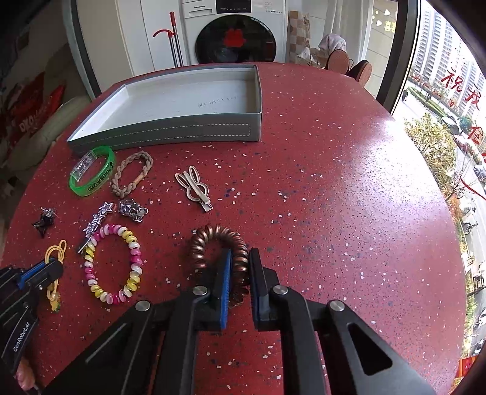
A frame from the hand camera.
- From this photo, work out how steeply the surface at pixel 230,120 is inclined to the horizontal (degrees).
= 89
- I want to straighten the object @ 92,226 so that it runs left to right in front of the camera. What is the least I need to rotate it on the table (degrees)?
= 70
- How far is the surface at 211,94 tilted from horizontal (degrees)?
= 0
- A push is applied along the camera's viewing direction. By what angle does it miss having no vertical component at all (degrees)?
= 55
